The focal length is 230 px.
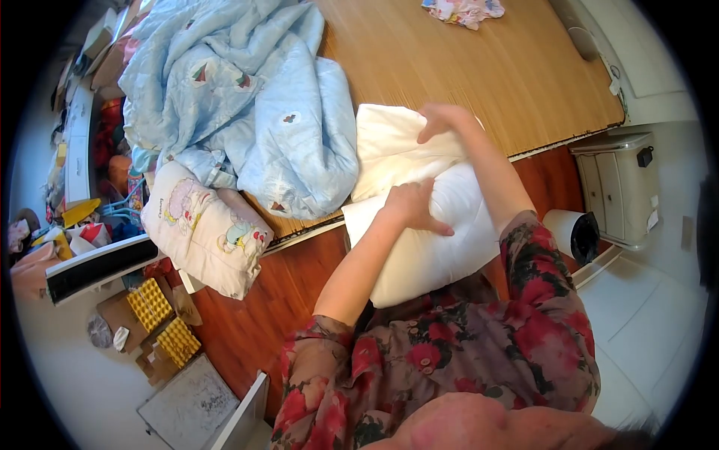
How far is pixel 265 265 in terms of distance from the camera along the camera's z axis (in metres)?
1.140

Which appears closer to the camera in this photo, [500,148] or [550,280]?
[550,280]

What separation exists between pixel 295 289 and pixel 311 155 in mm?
851

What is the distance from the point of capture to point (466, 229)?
0.400 m

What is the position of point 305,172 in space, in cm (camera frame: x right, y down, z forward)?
(-11.2, -12.0, 43.3)

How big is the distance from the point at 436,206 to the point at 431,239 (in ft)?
0.205

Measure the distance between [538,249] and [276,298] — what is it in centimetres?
121.0

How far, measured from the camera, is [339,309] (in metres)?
0.322

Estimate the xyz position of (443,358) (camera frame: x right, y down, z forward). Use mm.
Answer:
(98, 150, 238)

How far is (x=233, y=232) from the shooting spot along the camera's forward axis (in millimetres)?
489

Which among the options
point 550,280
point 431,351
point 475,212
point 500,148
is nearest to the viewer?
point 550,280

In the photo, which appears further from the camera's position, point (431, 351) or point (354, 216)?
point (354, 216)

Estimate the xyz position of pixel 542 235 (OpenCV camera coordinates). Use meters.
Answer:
(0.246, 0.002, 0.246)

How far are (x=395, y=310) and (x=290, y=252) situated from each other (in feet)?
2.475

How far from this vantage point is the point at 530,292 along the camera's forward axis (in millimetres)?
218

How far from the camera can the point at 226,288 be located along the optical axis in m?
0.501

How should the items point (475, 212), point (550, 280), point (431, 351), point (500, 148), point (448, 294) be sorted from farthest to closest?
point (500, 148) → point (448, 294) → point (475, 212) → point (431, 351) → point (550, 280)

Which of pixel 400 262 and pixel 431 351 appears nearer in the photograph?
pixel 431 351

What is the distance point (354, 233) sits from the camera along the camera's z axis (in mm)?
449

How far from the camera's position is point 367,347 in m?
0.290

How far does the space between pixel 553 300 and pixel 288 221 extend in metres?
0.619

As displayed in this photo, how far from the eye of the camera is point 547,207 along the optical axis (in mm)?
888

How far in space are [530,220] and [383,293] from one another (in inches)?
11.44
